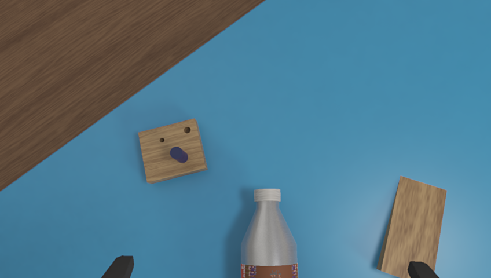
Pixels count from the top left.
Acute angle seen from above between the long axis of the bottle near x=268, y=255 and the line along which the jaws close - 88 degrees
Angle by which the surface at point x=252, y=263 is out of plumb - 57 degrees
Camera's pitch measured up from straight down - 13 degrees
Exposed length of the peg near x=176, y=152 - 3.2 centimeters
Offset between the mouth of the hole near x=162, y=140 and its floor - 1.1 centimeters
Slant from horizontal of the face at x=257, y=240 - 33 degrees
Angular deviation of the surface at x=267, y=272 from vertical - 87 degrees
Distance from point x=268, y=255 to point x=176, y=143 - 17.5 centimeters
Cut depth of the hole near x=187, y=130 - 1.1 centimeters
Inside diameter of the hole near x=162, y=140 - 0.6 centimeters
